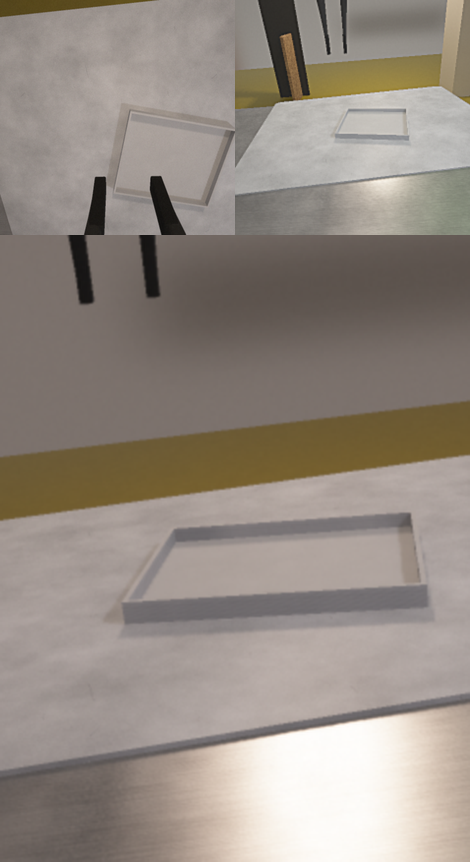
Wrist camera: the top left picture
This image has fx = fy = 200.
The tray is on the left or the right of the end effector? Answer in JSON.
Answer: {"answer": "right"}
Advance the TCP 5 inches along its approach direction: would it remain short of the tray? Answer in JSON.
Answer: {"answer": true}
